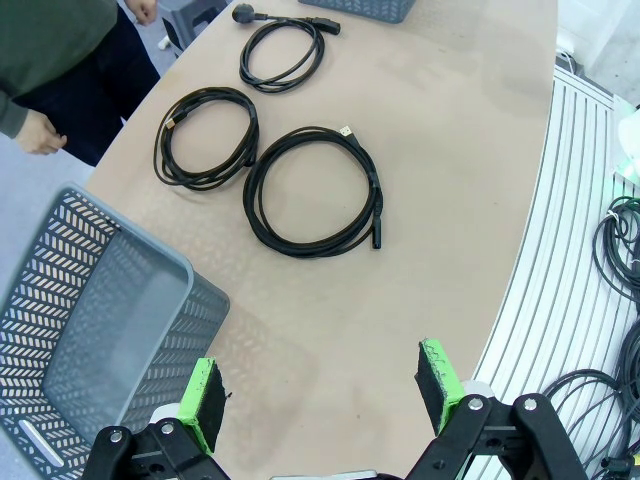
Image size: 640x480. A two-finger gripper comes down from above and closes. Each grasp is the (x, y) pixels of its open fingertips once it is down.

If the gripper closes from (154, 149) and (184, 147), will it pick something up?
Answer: Yes

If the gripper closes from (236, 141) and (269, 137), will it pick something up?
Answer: Yes

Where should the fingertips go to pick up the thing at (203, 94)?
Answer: [[154, 152], [185, 149]]

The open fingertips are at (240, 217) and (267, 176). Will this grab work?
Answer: No

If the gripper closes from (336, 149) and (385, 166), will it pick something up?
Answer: No

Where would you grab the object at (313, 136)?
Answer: [[238, 208], [266, 200]]

